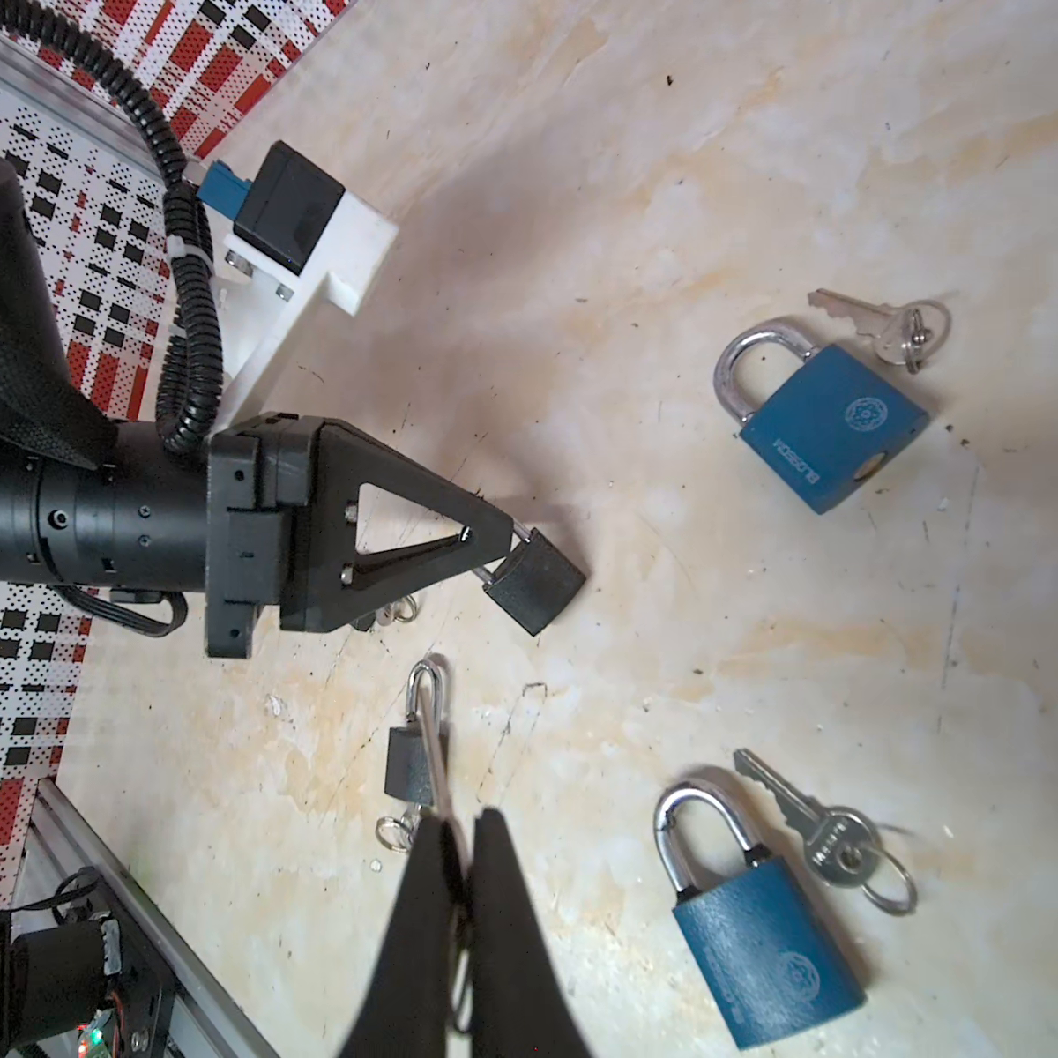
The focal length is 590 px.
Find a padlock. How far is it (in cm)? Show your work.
Pixel: (777, 972)
Edges: (684, 935), (795, 882)
Span in pixels = √((795 − 684)² + (935 − 882)²) = 123 px
Real span ≈ 3.6 cm
Distance = focal length × real span / span in pixels = 590 × 3.6 / 123 = 17.3 cm
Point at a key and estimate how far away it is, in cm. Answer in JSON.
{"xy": [906, 332], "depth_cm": 17.8}
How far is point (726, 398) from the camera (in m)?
0.208
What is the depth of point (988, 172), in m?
0.174
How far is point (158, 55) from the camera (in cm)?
65.9
